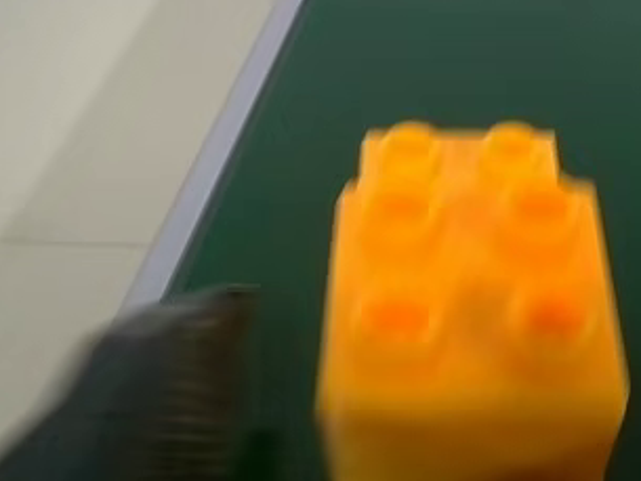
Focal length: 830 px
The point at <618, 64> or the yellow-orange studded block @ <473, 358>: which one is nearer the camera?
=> Looks like the yellow-orange studded block @ <473, 358>.
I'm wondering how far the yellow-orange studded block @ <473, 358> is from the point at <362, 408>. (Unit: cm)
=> It's about 1.2 centimeters.
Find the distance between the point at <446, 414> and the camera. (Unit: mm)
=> That's 80 millimeters.
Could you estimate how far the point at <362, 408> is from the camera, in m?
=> 0.081 meters or so.
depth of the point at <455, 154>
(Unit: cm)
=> It's 11.1 centimeters away.
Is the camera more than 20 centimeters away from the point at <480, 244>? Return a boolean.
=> false
